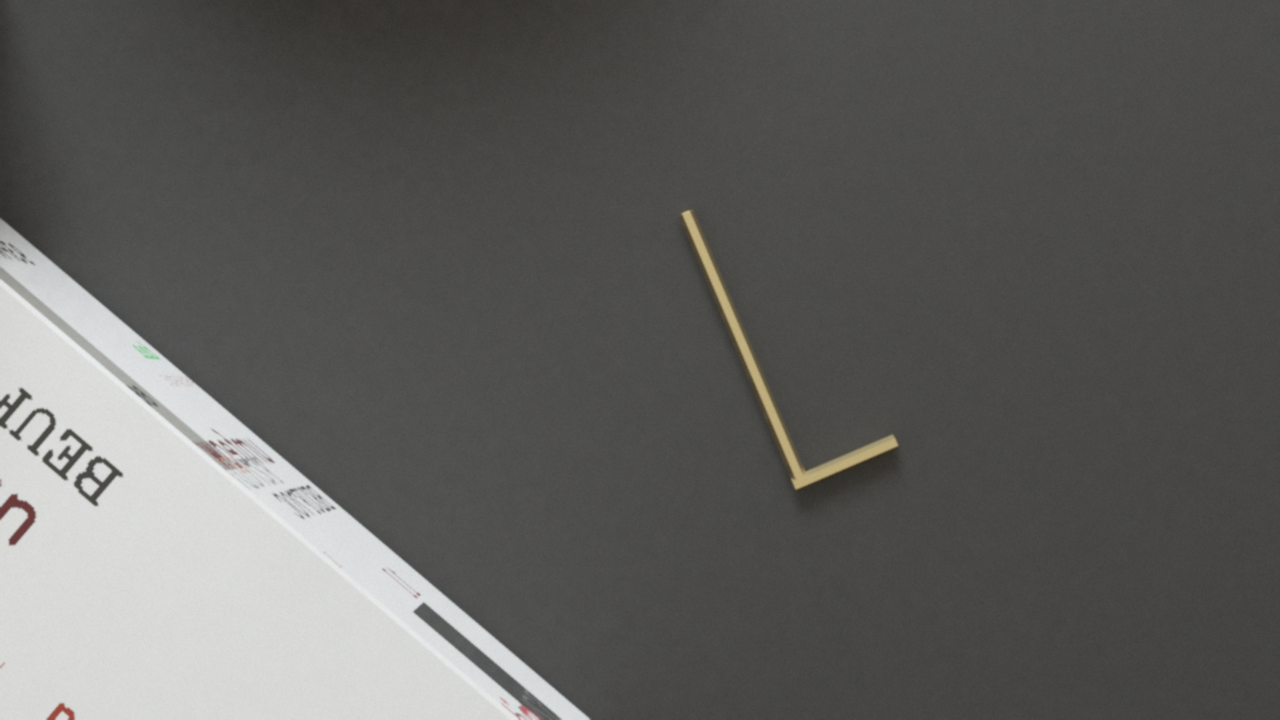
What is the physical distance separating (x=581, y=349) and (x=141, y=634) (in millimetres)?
125

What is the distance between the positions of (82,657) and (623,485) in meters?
0.13

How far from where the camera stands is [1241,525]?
1.647 ft

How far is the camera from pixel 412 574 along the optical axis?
49.3cm

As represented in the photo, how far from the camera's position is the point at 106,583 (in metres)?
0.43

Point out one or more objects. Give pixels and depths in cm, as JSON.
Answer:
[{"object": "hex key", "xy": [761, 383], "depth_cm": 49.9}]

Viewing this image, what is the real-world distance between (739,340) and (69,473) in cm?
15.2

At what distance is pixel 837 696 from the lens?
1.644 feet

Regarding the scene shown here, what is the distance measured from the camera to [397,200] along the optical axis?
504mm

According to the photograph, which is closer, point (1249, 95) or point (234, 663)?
point (234, 663)

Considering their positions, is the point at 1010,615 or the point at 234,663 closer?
the point at 234,663

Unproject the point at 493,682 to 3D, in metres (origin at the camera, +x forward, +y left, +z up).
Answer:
(0.444, 0.029, -0.064)

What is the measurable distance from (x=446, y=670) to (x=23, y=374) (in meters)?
0.10

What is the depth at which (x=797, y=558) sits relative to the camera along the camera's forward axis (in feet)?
1.65

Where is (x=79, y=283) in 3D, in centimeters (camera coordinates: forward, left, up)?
(50.3, 12.6, 1.7)

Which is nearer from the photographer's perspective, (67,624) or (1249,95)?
(67,624)

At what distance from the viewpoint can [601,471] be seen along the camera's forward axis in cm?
50.2

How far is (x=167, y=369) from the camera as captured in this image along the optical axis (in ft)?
1.60
